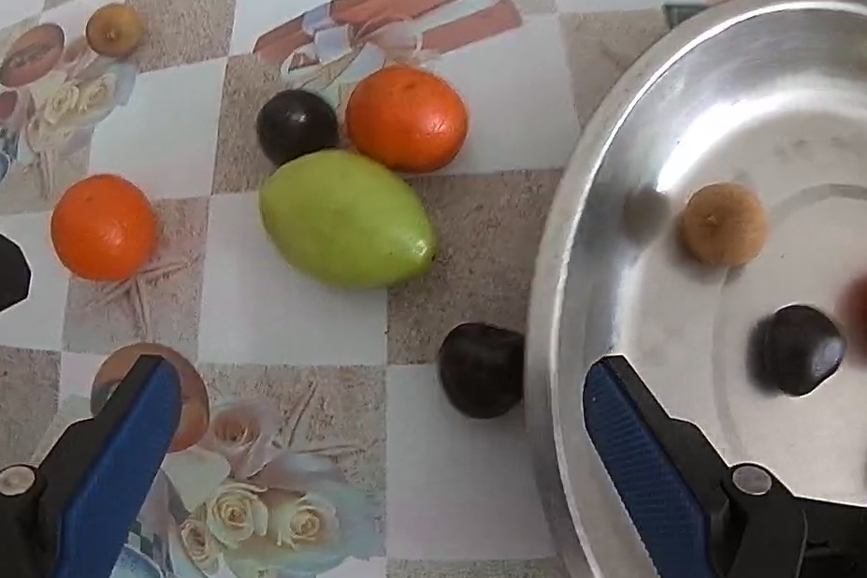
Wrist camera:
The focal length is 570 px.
If the hand sits mid-frame, which side of it, left or right, has less room to spare because of the brown fruit at <720, 225>? right
Going to the brown fruit at <720, 225> after the green fruit at <341, 217>, would the gripper head right or left? right
